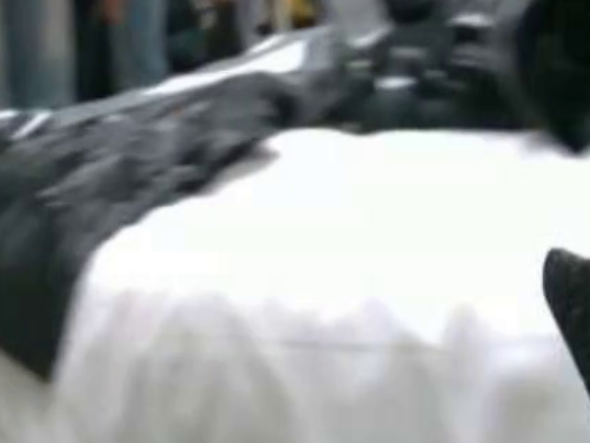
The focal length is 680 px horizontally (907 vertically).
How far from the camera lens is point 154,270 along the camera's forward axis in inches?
17.14

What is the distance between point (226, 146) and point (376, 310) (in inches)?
10.27

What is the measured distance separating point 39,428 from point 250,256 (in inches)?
7.81

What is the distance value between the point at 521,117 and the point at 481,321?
0.241 meters

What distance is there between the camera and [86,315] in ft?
1.488

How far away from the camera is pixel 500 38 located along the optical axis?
0.531 meters

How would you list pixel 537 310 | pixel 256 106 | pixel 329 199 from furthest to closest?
pixel 256 106
pixel 329 199
pixel 537 310

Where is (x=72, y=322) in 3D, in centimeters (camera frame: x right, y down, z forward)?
(-15.7, 5.4, 45.9)

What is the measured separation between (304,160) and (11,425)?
28.4 cm

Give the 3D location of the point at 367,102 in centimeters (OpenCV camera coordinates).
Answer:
(6.7, -8.6, 68.1)

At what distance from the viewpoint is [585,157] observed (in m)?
0.458

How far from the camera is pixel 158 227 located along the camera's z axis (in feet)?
1.547

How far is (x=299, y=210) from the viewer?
1.468 ft

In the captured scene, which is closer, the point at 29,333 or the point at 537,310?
the point at 537,310

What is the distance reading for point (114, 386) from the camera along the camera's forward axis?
1.417 feet

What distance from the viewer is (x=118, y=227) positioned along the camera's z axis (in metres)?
0.488

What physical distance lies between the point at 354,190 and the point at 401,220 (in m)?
0.070

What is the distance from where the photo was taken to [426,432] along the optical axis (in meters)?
0.332

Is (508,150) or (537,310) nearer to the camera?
(537,310)

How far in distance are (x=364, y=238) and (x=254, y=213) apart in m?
0.096

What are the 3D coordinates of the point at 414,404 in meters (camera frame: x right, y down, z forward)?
(0.056, 0.067, 0.336)

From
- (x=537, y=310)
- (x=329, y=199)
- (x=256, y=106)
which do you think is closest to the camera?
(x=537, y=310)
